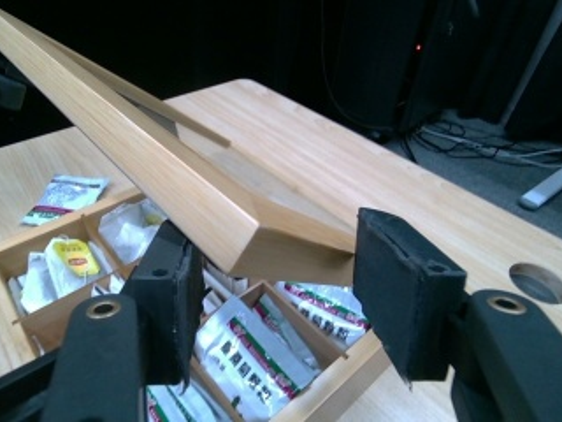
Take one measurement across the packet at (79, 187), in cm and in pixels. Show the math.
Actual size ≈ 8.1 cm
Edges: (34, 206), (104, 177)
Apparent size = √((104 − 34)² + (206 − 177)²) = 76 px
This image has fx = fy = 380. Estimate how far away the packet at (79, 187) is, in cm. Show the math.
Depth = focal length × actual size / apparent size = 380 × 8.1 / 76 = 40.5 cm
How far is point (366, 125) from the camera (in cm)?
182.2
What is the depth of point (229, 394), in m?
0.208
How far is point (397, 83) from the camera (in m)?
1.635
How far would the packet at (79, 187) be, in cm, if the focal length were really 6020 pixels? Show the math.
Depth = focal length × actual size / apparent size = 6020 × 8.1 / 76 = 641.6 cm
